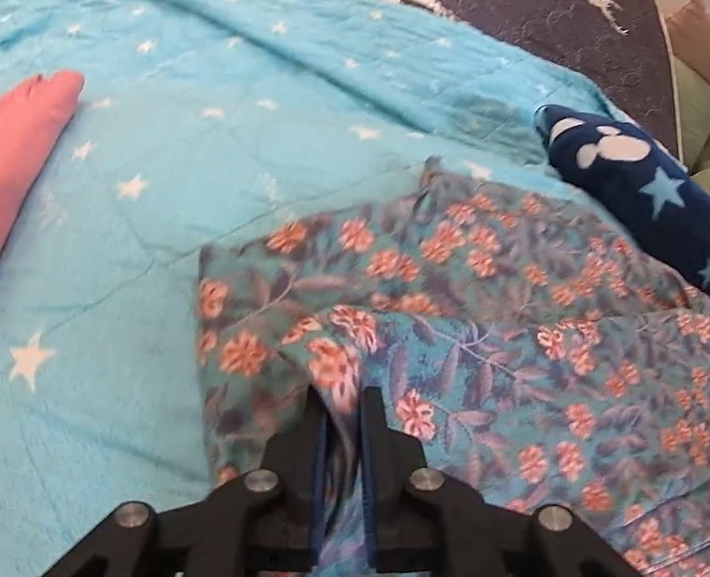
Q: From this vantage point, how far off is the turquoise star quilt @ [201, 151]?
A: Around 241 millimetres
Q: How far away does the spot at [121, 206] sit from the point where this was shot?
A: Around 196 millimetres
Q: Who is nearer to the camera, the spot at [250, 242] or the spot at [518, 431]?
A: The spot at [518, 431]
